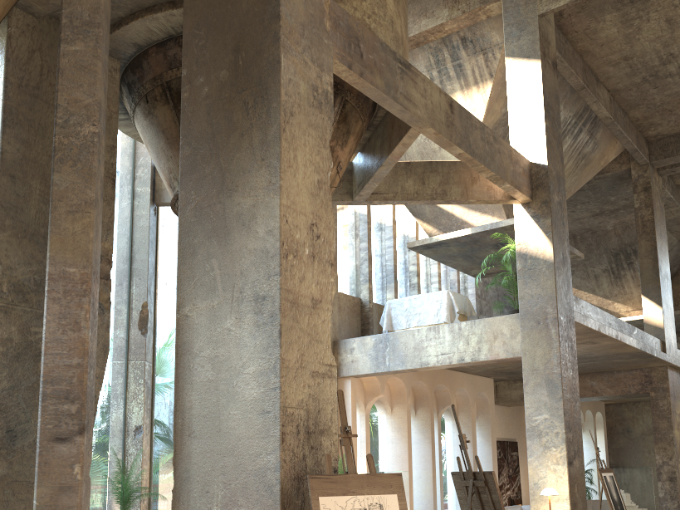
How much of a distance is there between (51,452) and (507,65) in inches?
390

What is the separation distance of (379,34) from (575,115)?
28.5 ft

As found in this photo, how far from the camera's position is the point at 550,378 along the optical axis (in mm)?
10724

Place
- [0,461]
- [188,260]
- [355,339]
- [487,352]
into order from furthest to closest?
[355,339], [487,352], [0,461], [188,260]

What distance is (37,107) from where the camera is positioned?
792 centimetres

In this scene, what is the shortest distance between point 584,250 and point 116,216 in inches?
1209

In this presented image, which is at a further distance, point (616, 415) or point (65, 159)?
point (616, 415)

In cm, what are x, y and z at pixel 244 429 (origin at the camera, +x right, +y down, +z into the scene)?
(-66, 120, 495)

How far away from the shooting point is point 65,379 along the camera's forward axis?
17.2 feet

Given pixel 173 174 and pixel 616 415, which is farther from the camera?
pixel 616 415

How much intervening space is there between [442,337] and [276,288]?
7.82m

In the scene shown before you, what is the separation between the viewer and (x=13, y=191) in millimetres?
7486

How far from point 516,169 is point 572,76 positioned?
4008 mm

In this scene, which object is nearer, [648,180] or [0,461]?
[0,461]

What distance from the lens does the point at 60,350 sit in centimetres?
531

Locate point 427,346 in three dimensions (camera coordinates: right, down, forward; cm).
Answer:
(152, 160, 1261)

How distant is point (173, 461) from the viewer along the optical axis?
5318 mm

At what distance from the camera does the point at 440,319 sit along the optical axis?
13.3 metres

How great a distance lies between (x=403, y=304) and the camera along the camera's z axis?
13.9 meters

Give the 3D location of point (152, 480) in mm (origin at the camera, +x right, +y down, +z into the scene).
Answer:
(-10748, 12838, 40623)

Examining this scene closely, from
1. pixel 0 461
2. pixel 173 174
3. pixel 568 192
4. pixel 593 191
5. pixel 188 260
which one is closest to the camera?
pixel 188 260

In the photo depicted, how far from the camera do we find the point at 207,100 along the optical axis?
596 cm

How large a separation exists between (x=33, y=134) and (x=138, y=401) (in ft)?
14.1
